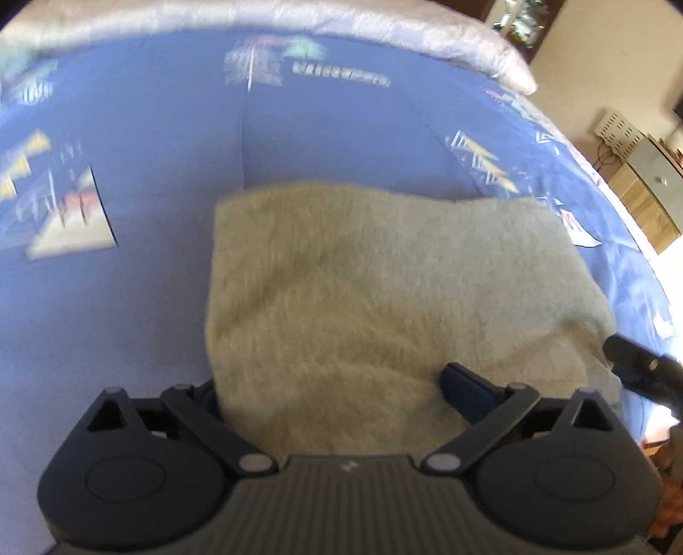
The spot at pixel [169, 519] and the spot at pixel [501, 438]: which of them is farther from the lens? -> spot at pixel [501, 438]
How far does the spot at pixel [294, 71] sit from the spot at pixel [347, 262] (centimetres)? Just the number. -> 39.4
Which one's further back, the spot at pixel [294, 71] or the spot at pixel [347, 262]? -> spot at pixel [294, 71]
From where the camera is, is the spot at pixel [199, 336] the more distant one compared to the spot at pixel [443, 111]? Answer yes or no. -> No.
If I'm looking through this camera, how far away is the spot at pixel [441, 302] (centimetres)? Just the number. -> 15.4
